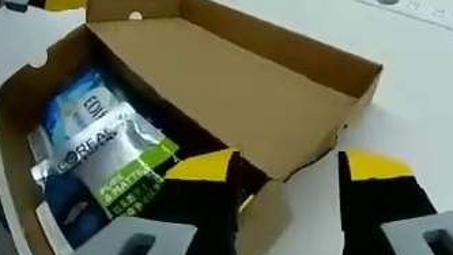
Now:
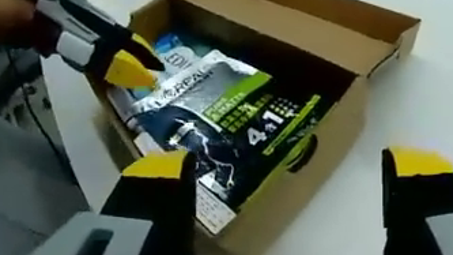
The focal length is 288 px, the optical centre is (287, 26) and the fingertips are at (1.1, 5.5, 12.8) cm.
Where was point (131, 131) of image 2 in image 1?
[37, 195]
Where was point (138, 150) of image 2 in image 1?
[38, 221]
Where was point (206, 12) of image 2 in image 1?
[117, 59]
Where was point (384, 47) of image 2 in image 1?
[334, 101]
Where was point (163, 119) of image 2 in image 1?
[62, 189]
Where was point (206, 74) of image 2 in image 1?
[110, 135]
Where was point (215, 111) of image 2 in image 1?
[108, 191]
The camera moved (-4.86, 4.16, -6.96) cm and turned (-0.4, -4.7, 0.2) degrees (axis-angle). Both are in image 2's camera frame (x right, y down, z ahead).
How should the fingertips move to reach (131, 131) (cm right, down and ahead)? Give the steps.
Same point in image 1: (37, 195)
Lens distortion: too large to triangulate
Estimated depth ~ 25.5 cm
Right of the camera ~ -16.4 cm
Down from the camera ~ 11.0 cm
From the fingertips = (right, down, depth) - fingertips = (-16.4, 11.0, 25.5) - (1.1, 5.5, 12.8) = (-17.5, 5.5, 12.7) cm
Between the fingers? no
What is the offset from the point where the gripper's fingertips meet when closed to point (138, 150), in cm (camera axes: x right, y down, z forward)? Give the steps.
Same point in image 1: (38, 221)
Lens distortion: too large to triangulate
Estimated depth ~ 19.5 cm
Right of the camera ~ -12.1 cm
Down from the camera ~ 10.1 cm
From the fingertips = (right, down, depth) - fingertips = (-12.1, 10.1, 19.5) - (1.1, 5.5, 12.8) = (-13.2, 4.6, 6.7) cm
Between the fingers? no
